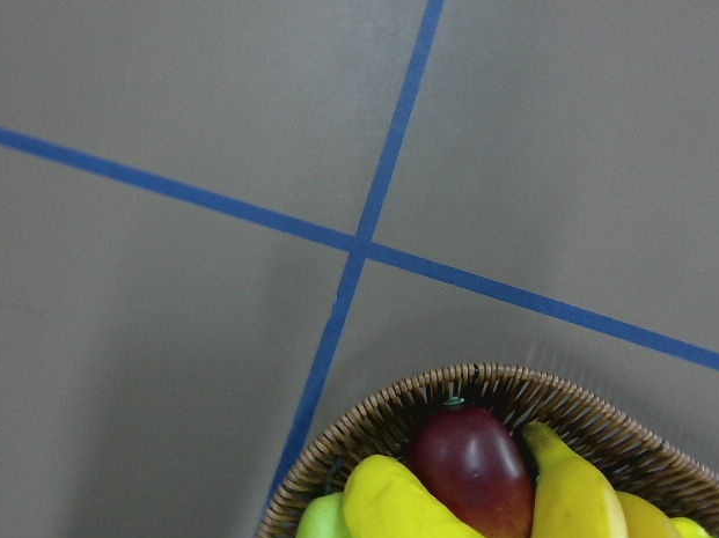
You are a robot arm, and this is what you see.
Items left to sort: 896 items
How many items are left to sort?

There are 896 items left to sort.

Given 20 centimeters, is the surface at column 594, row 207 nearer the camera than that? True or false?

False

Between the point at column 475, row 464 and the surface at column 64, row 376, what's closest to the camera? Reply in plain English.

I'd say the point at column 475, row 464.

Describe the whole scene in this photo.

A brown wicker basket of fruit sits at the bottom of the view, holding yellow bananas, a dark red fruit and some other yellow and green pieces. Around it is a plain grey surface. Two strips of blue tape cross each other on that surface.

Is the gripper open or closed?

The gripper can't be seen in this photo, so I can't tell whether it is open or closed.

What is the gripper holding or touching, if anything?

No gripper is visible in the photo, so I can't tell whether it is holding or touching anything.

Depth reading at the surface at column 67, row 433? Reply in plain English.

I'd estimate 28.7 centimeters.

